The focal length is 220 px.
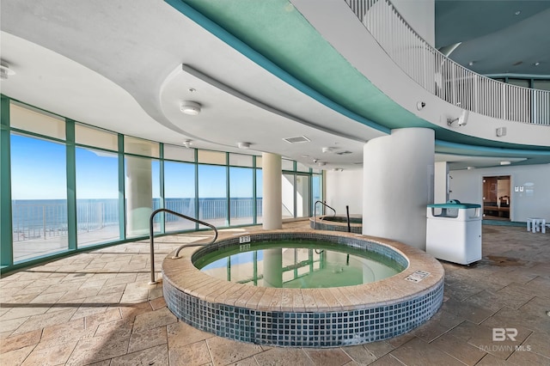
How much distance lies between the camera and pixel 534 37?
6379mm

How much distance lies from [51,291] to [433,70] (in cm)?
716

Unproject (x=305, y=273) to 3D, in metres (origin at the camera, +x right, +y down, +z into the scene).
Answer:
(0.51, 1.53, 3.79)

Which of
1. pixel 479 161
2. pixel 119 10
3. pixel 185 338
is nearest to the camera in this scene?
pixel 119 10

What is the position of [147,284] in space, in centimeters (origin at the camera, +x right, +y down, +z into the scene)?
(-179, 143, 315)

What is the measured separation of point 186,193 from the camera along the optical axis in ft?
25.1

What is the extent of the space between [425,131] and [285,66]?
3.56 metres

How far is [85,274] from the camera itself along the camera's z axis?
3602mm

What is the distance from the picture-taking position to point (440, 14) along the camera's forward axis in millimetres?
5691

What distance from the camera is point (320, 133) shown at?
415cm

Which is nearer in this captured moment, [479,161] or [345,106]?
[345,106]

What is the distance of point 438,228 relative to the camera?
403cm

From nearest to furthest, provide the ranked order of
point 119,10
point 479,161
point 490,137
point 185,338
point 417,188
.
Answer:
point 119,10 → point 185,338 → point 417,188 → point 490,137 → point 479,161

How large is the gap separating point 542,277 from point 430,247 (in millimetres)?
1378

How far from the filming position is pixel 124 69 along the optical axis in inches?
90.8

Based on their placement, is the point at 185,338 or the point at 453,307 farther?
the point at 453,307

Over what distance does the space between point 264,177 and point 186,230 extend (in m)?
3.10

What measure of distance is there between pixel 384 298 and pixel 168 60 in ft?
9.61

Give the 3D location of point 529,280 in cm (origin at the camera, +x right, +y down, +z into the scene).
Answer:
(363, 139, 320)

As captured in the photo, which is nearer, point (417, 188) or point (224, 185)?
point (417, 188)

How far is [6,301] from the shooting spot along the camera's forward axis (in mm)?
2725

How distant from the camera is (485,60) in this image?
738 cm

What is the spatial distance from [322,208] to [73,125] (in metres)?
9.31
